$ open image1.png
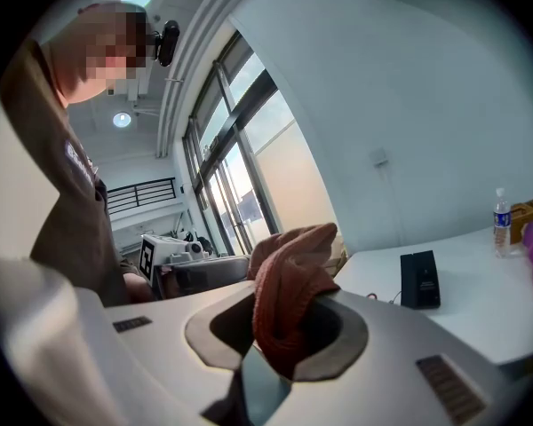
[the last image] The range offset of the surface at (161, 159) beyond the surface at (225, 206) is 148cm.
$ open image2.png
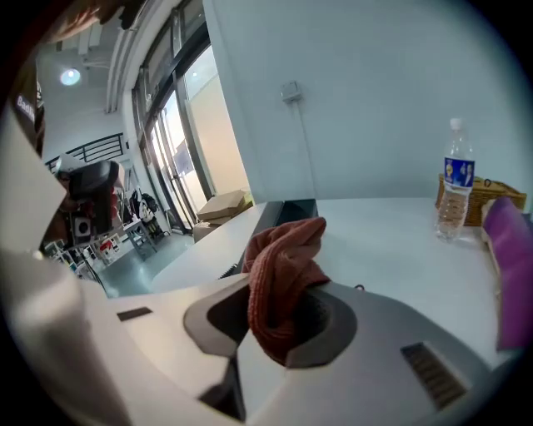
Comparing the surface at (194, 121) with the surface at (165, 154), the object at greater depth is the surface at (165, 154).
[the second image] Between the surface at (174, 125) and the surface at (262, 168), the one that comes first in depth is the surface at (262, 168).
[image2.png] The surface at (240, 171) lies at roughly 113cm from the camera.
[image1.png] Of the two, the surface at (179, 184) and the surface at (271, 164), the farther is the surface at (179, 184).
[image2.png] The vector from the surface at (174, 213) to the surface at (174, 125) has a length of 170cm.
